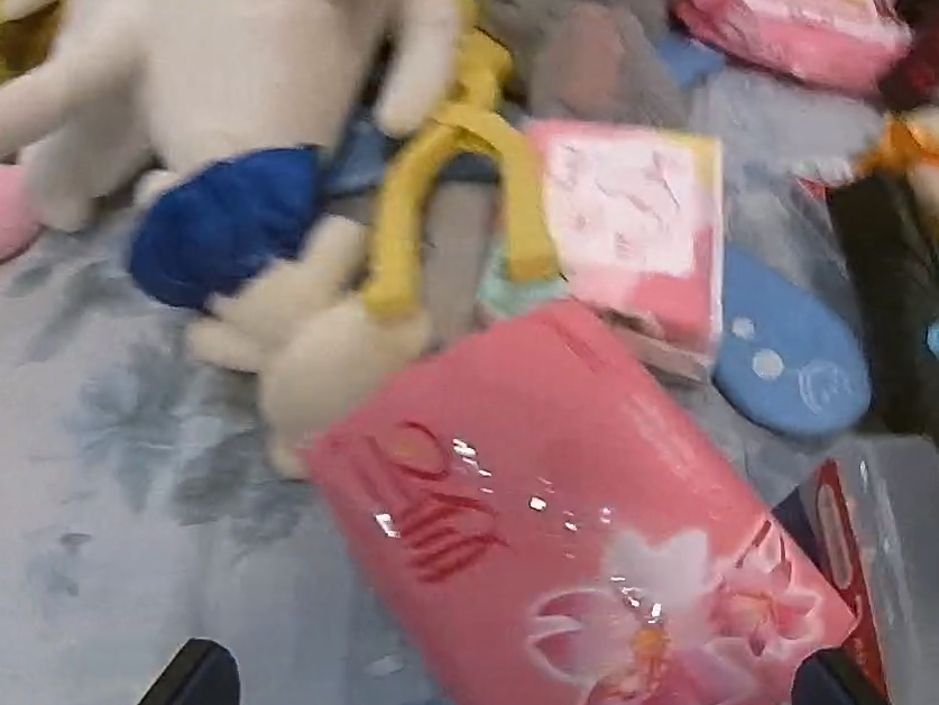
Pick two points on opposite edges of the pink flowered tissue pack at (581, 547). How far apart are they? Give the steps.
Physical size ≈ 8.2 cm
Opposite edges: (432, 672), (710, 441)
Size in pixels = √((710 − 432)² + (672 − 441)²) = 361 px
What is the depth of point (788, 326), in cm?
22.1
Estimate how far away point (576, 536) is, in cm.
14.4
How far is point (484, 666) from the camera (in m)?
0.135
